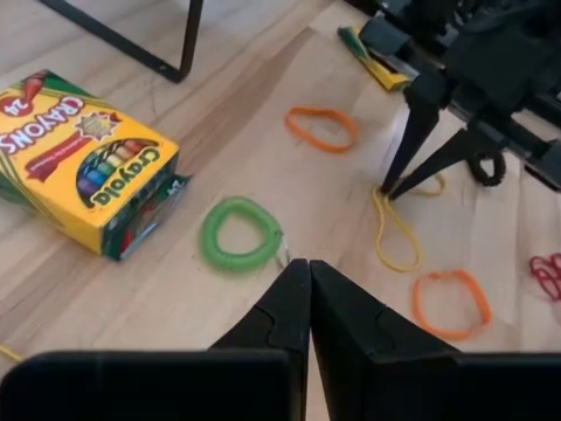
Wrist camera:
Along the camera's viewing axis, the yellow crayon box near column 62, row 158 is 19.5 centimeters out.
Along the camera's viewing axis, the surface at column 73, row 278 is 18.7 centimeters out.
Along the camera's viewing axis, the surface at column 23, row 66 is 25.6 centimeters out.
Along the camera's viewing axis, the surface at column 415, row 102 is 26.9 centimeters out.
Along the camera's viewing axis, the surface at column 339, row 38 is 43.6 centimeters out.
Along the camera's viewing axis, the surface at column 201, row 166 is 25.8 centimeters out.
